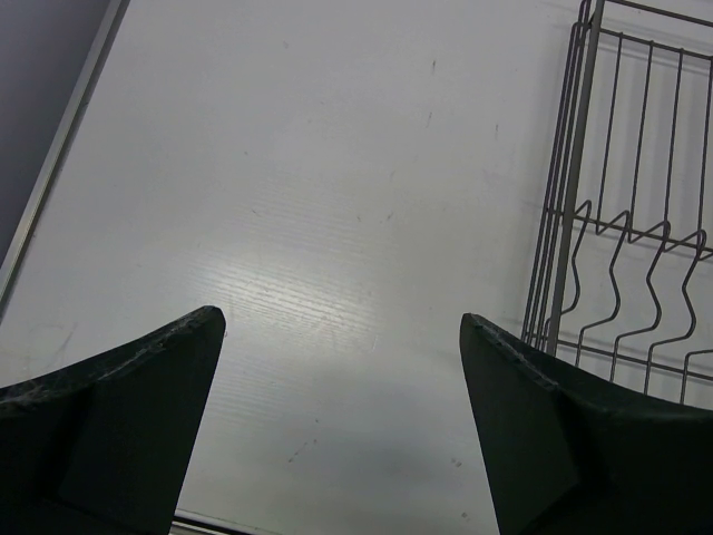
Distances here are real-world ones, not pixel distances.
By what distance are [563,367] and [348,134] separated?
340 millimetres

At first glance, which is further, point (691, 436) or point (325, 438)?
point (325, 438)

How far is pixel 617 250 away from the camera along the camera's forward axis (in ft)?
1.27

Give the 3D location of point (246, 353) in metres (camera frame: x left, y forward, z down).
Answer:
(0.090, 0.359, 0.068)

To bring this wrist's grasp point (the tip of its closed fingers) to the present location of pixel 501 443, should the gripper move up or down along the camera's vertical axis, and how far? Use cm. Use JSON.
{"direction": "down", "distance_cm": 2.5}

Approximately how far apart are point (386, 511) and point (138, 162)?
360 mm

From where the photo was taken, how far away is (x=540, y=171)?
400mm

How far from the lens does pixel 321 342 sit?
36.4cm

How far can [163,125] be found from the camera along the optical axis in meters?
0.39

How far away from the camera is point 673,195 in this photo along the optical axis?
0.40 metres

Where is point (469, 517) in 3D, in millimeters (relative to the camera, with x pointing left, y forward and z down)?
(-90, 344, 195)

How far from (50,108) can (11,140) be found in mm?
47

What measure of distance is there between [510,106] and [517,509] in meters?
0.39

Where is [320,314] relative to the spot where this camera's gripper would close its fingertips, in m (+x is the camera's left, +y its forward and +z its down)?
(0.024, 0.218, 0.020)

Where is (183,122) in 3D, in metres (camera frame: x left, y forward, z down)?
(0.157, 0.393, -0.135)

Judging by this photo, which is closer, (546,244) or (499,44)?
(546,244)

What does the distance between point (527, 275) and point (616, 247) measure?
0.09 metres

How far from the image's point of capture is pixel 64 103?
0.41 metres

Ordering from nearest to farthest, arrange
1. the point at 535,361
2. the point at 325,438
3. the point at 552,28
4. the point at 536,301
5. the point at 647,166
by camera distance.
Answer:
1. the point at 535,361
2. the point at 325,438
3. the point at 536,301
4. the point at 647,166
5. the point at 552,28

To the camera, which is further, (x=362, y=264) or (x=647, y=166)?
(x=647, y=166)

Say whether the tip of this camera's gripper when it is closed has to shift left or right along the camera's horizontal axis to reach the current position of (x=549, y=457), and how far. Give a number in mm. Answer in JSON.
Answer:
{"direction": "right", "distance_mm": 42}

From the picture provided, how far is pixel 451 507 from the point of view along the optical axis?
34.5 cm

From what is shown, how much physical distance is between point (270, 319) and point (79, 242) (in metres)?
0.18

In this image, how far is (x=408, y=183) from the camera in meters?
0.39

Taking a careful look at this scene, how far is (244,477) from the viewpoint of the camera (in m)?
0.34

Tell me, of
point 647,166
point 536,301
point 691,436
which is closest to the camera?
point 691,436

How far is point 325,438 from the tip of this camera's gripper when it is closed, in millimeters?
233
